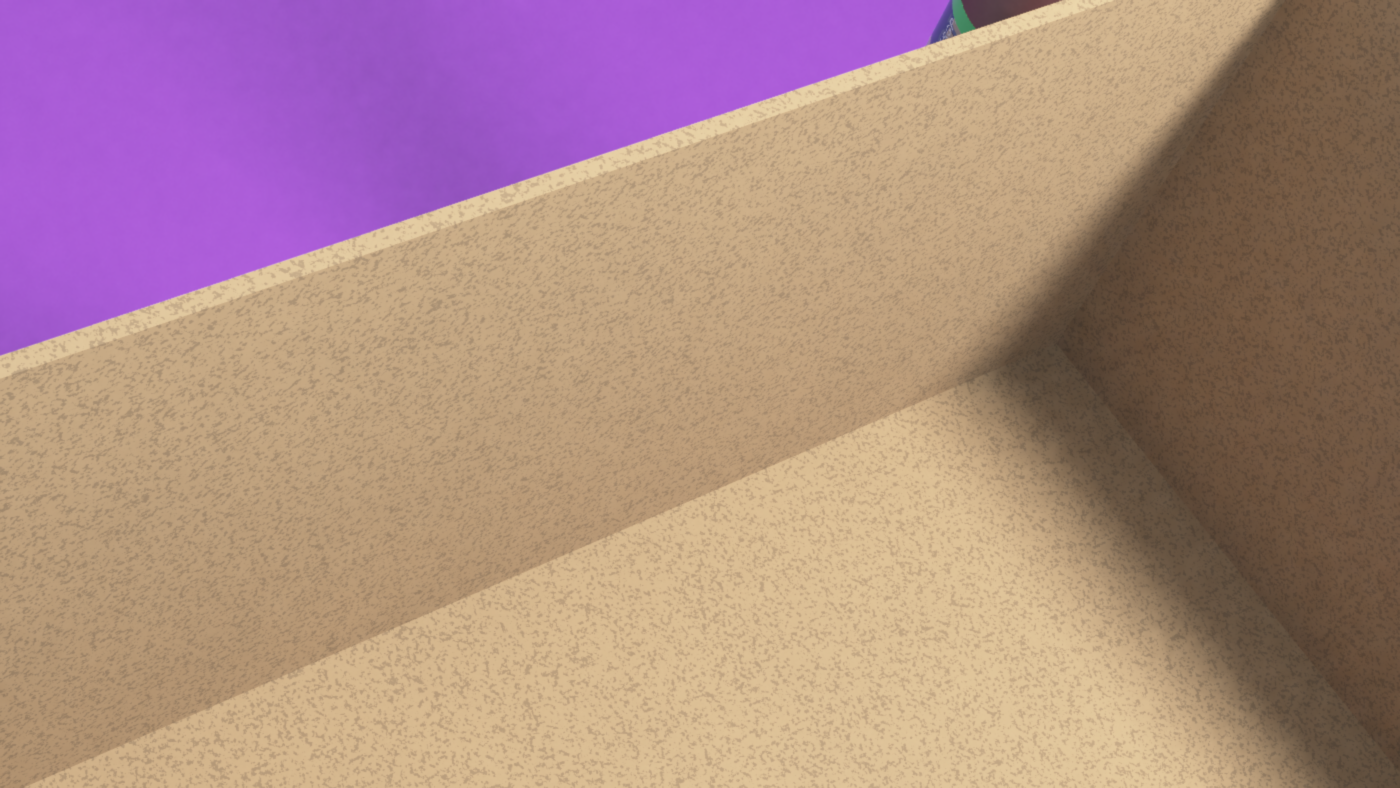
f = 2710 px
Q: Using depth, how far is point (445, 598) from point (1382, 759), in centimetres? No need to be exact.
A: 33
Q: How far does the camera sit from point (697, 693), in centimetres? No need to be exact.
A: 86
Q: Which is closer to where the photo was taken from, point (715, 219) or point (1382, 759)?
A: point (715, 219)
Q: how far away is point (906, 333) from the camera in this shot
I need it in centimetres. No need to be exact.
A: 90
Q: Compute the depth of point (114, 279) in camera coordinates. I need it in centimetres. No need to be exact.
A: 187
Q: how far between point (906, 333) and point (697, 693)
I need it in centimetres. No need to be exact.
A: 14
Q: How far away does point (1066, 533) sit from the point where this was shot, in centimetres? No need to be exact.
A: 95
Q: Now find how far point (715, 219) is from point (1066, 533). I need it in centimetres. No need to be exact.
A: 26
